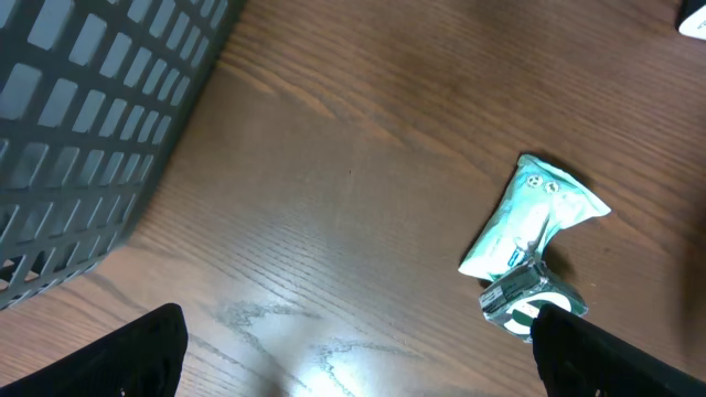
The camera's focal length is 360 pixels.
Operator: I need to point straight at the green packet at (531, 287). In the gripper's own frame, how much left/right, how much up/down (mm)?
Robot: Right 143 mm, down 119 mm.
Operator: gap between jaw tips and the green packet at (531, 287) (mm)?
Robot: 244 mm.
